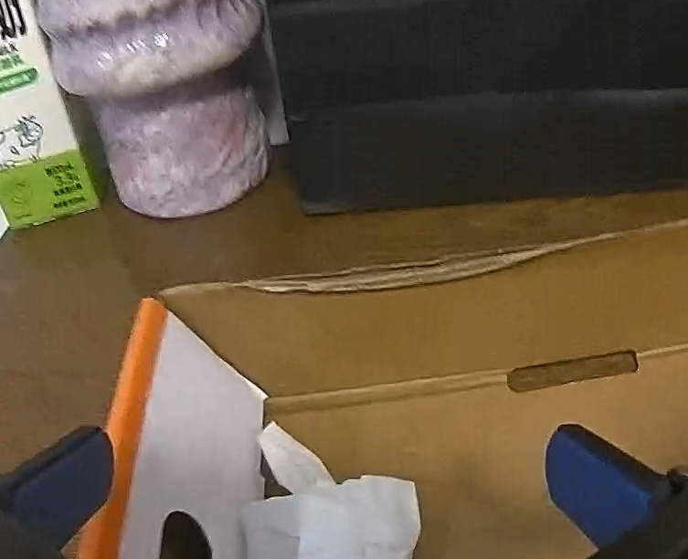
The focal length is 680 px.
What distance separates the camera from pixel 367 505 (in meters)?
0.220

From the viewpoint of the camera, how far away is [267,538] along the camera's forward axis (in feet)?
0.708

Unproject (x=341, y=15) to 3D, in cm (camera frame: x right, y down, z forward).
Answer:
(-0.1, -13.8, 33.9)

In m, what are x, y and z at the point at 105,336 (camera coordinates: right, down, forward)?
(-0.126, 0.031, 0.347)

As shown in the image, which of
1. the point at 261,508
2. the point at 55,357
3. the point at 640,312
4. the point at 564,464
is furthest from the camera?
the point at 55,357

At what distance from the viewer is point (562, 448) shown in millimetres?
132

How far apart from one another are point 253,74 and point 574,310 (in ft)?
0.896

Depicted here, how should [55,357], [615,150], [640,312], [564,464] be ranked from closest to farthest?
[564,464] → [640,312] → [55,357] → [615,150]

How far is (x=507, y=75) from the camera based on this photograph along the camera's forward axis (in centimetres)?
35.3

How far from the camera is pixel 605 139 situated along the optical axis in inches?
14.48

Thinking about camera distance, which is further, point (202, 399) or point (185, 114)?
point (185, 114)

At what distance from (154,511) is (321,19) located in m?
0.259

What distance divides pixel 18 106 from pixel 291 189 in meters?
0.189

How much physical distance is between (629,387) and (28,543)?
25.1 centimetres

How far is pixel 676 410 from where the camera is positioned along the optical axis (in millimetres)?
254

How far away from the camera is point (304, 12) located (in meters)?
0.339

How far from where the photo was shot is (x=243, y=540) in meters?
0.222

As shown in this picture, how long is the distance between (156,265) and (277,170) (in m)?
0.113

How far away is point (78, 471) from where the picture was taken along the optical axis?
122mm

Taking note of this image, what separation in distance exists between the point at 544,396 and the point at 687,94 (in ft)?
0.671

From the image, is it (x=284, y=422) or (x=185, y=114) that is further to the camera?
(x=185, y=114)

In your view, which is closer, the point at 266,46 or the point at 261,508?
the point at 261,508

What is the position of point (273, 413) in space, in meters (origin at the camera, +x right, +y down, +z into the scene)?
(-0.030, 0.057, 0.284)
